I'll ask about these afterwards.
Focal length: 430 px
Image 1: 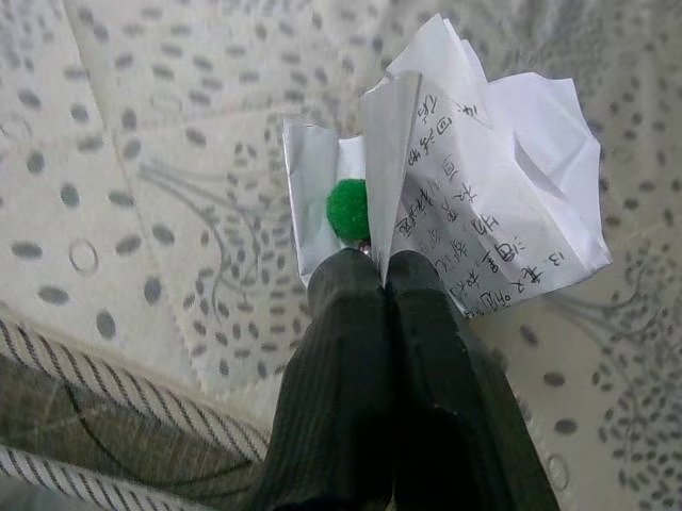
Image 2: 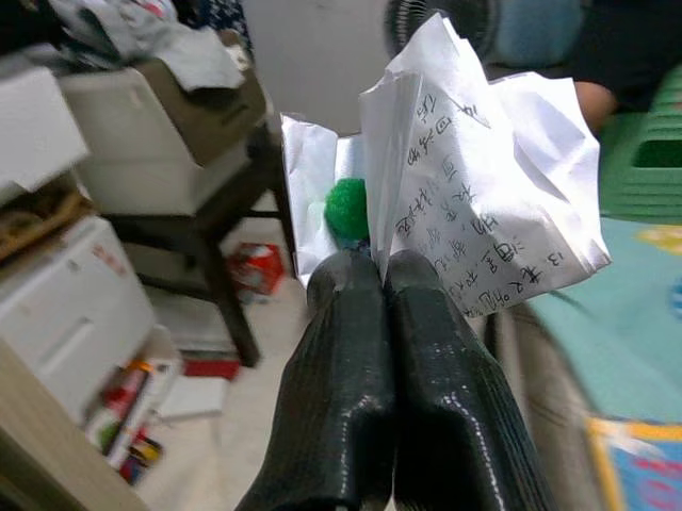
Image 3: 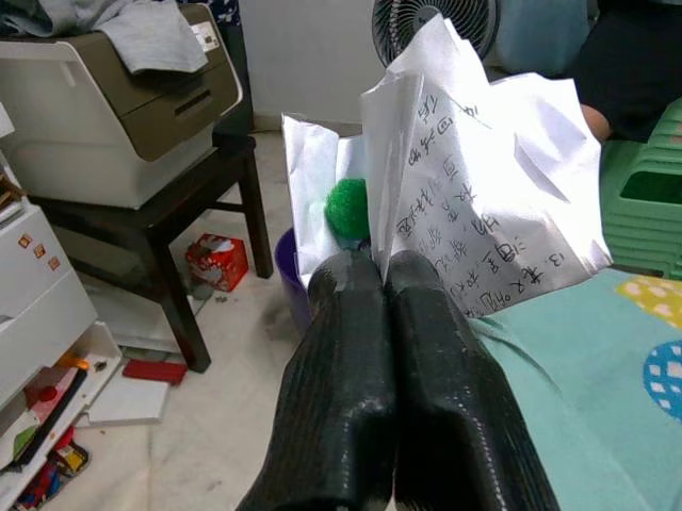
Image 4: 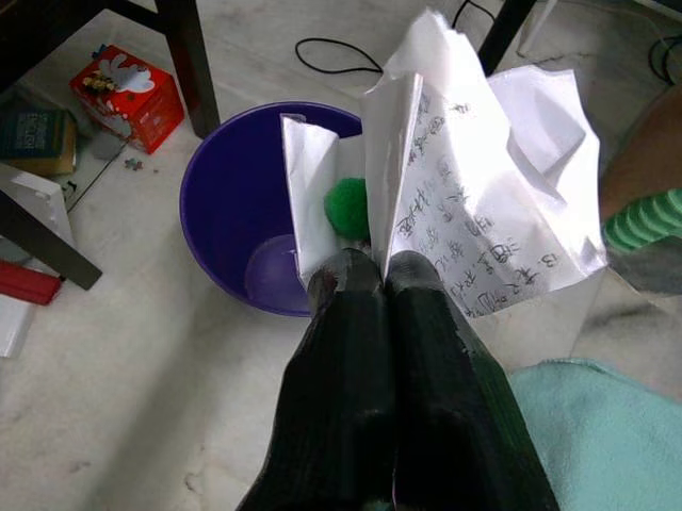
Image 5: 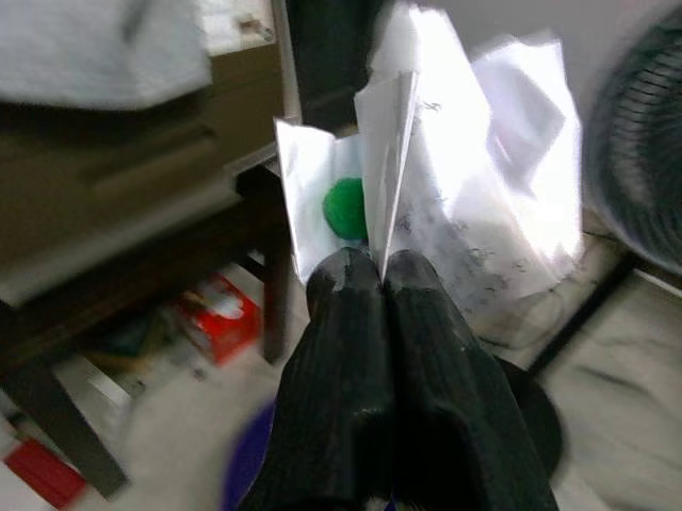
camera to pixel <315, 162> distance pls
Somewhere near 12.1 centimeters.
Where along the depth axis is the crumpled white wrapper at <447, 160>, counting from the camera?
Around 11.0 centimeters.
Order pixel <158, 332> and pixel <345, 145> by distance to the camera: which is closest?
It looks like pixel <345, 145> is nearer.
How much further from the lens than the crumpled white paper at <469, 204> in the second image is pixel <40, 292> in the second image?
67.5 centimeters behind.
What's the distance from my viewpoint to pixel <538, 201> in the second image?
It's roughly 10.0 centimeters from the lens.
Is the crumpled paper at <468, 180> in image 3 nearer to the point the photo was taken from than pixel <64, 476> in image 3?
yes
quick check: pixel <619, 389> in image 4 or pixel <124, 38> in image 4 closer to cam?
Looks like pixel <619, 389> in image 4.
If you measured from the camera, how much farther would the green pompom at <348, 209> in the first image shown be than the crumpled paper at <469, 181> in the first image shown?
2.0 centimeters more distance.
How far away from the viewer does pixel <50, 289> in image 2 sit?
The depth is 79.2 centimeters.
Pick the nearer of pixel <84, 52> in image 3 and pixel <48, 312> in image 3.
Pixel <84, 52> in image 3 is the nearer one.
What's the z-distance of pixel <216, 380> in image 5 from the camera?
89.4 centimeters.
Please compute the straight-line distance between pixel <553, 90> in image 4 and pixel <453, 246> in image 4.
The distance is about 5.4 centimeters.
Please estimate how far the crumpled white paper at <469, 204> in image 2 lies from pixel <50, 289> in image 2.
It's about 88.7 centimeters.
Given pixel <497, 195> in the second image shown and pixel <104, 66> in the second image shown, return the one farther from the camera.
Pixel <104, 66> in the second image shown is the farther one.
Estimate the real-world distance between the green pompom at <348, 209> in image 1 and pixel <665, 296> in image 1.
approx 16.1 centimeters
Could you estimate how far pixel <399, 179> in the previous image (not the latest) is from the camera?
Its depth is about 9.5 centimeters.
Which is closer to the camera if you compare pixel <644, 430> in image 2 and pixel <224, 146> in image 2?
Pixel <644, 430> in image 2 is nearer the lens.
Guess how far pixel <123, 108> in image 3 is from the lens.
Maybe 68.0 centimeters.
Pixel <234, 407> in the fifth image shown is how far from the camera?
That's 86.1 centimeters.
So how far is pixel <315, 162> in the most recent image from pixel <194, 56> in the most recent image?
approx 29.9 centimeters
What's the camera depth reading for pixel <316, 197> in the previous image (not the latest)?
Close to 12.6 centimeters.
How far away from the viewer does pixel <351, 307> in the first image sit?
Around 6.7 centimeters.
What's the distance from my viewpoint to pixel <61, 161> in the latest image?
Pixel <61, 161> in the latest image sits about 33.0 centimeters away.
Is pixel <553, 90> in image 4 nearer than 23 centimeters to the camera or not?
yes
